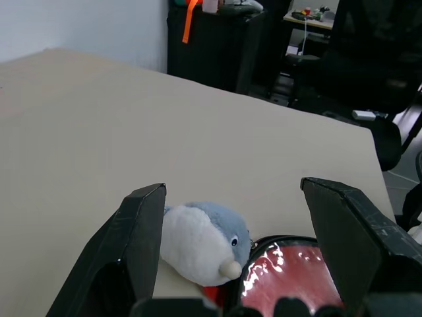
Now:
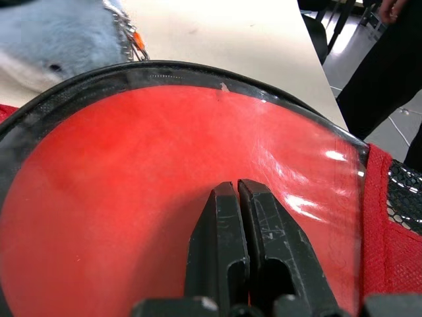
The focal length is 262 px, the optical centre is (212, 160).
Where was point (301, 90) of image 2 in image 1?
hidden
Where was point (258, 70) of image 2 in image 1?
hidden
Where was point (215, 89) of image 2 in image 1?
hidden
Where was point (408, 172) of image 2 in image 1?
out of view
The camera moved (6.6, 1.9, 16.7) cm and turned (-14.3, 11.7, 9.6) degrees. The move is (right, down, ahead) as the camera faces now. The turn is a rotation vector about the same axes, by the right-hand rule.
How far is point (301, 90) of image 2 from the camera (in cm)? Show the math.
Match in image 1: hidden, so can't triangulate
Depth by eye ≈ 21.0 cm
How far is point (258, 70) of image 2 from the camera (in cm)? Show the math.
Match in image 1: hidden, so can't triangulate
Depth by eye ≈ 21.4 cm
